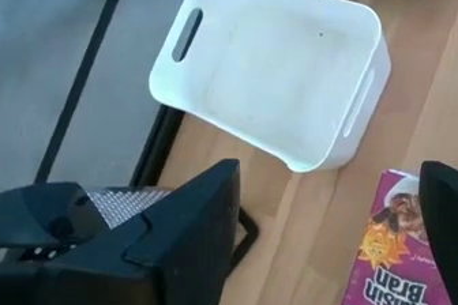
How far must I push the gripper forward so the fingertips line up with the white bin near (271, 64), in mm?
342 millimetres
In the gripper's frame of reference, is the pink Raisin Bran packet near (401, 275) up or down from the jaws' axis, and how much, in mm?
down: 175 millimetres
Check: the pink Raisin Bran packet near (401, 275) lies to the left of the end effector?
no
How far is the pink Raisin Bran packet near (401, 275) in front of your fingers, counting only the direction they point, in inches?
6.5 inches
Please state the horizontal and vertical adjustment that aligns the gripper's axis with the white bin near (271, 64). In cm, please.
left: 2.7 centimetres; down: 6.3 centimetres
